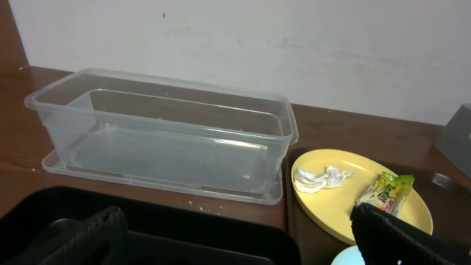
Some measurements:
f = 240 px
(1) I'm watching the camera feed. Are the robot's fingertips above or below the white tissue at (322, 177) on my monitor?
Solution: Below
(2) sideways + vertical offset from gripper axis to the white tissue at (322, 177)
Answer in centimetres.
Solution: Right: 12.5 cm / down: 14.0 cm
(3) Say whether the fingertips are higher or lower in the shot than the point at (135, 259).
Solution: Higher
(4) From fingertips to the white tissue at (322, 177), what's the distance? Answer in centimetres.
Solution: Around 28.5 cm
